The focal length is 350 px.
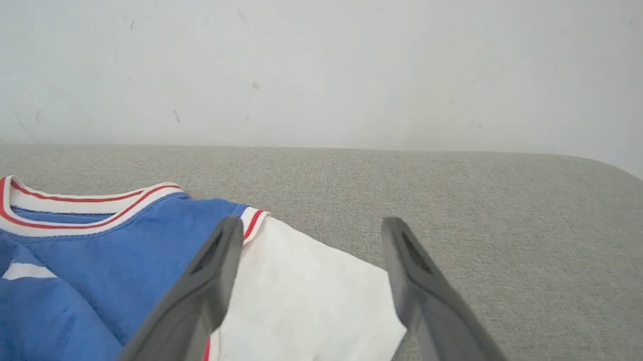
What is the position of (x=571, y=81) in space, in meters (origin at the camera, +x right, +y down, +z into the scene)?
(0.333, -0.132, 0.465)

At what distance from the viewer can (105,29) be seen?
45.5cm

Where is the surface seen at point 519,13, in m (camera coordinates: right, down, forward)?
(0.239, -0.202, 0.421)

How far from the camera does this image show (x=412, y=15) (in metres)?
0.430

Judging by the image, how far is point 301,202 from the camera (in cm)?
30.8

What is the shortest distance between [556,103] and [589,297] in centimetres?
34.5

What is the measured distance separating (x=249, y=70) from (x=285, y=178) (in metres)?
0.210

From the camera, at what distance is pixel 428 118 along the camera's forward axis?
50.7cm

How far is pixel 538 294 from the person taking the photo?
23.1cm

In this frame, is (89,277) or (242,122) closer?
(89,277)

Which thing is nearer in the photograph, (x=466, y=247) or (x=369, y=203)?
(x=466, y=247)

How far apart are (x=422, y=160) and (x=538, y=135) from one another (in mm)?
237

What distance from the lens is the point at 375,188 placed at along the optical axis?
0.336 meters

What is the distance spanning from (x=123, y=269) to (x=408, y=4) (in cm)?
41.0

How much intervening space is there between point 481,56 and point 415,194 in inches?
9.69

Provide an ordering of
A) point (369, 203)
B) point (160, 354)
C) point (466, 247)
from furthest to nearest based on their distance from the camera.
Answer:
point (369, 203) > point (466, 247) > point (160, 354)

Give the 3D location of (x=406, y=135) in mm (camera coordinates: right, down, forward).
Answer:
(127, -67, 525)

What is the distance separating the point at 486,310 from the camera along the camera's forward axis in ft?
0.717

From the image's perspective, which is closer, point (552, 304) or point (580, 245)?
point (552, 304)

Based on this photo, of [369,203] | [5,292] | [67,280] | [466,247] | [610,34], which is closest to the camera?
[5,292]

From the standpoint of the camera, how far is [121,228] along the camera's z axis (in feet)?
0.867

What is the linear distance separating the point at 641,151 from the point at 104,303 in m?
0.695

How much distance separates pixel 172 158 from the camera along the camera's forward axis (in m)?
0.387
